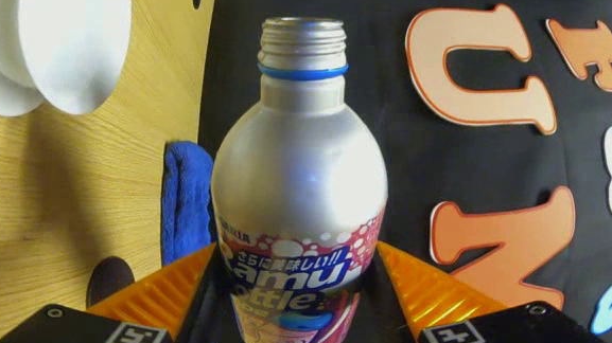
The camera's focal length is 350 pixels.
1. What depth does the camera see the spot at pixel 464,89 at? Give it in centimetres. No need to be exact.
55 cm from the camera.
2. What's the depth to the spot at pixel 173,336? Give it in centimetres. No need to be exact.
I'd say 8 cm.
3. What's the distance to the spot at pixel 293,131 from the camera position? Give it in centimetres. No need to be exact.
Roughly 10 cm.
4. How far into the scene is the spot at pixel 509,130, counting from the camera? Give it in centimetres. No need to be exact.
The depth is 54 cm.
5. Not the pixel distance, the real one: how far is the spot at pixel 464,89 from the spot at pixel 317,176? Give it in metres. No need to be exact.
Just about 0.56 m.
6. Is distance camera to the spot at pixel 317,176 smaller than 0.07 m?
no
